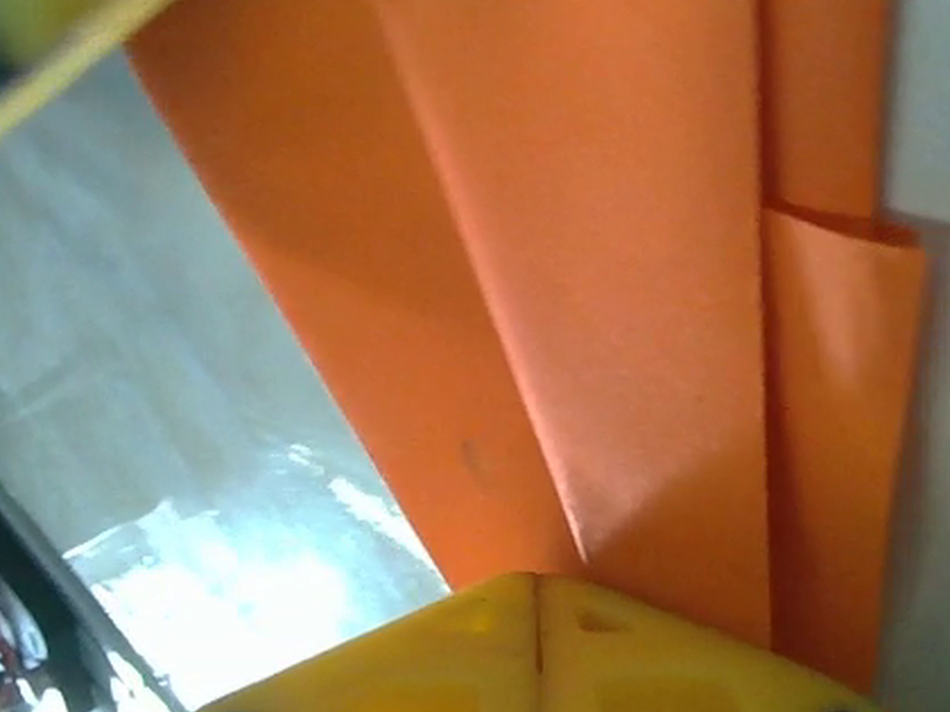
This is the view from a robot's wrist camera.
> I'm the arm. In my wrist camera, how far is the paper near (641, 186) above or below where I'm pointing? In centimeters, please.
up: 5.1
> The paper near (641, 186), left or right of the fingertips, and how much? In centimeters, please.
right: 0.8
